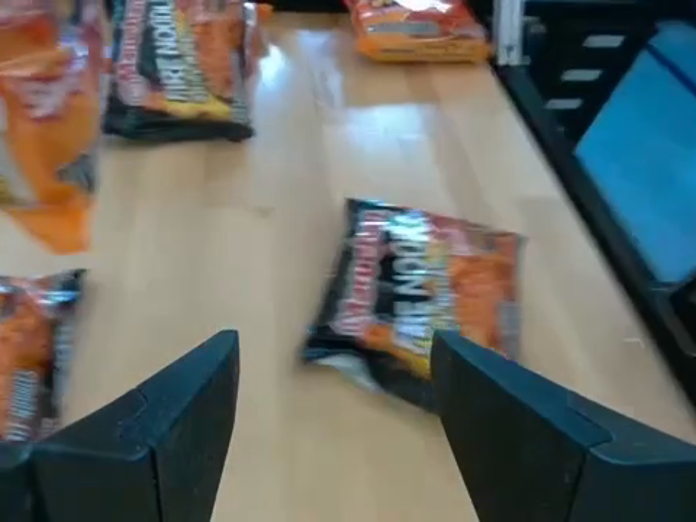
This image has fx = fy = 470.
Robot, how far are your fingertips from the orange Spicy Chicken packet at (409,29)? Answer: The straight-line distance between the gripper tips and the orange Spicy Chicken packet at (409,29) is 43.1 cm.
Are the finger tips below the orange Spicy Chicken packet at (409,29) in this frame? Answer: Yes.
